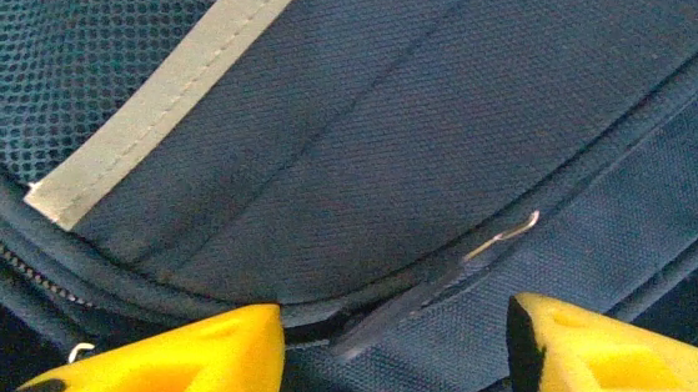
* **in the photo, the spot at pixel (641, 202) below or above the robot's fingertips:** above
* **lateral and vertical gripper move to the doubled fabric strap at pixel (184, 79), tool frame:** 41 mm left; 42 mm up
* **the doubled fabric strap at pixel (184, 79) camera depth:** 92 mm
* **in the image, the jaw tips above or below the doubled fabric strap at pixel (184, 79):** below
